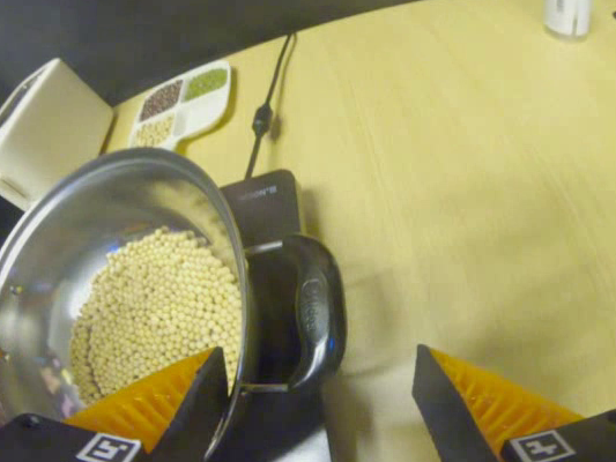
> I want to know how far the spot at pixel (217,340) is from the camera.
About 22.1 centimeters
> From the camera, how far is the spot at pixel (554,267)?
About 23.5 centimeters
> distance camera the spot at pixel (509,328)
About 23.0 centimeters
